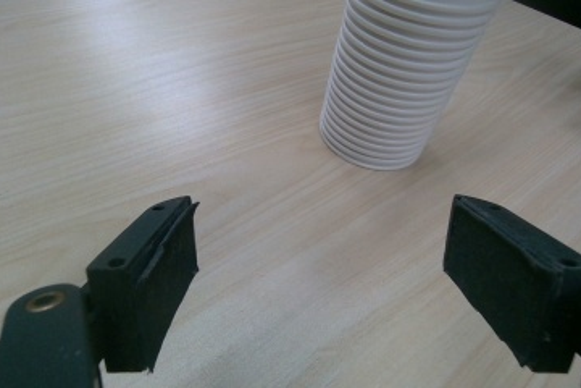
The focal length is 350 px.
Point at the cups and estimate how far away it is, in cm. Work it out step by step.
Pixel: (394, 89)
Opposite edges: (333, 60), (453, 89)
Span in pixels = sqrt((453 - 333)^2 + (89 - 60)^2) = 123 px
Physical span ≈ 6.7 cm
Distance = focal length * physical span / span in pixels = 350 * 6.7 / 123 = 19.1 cm
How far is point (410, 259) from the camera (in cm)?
18.3
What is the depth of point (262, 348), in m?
0.146
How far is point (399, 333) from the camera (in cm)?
15.7
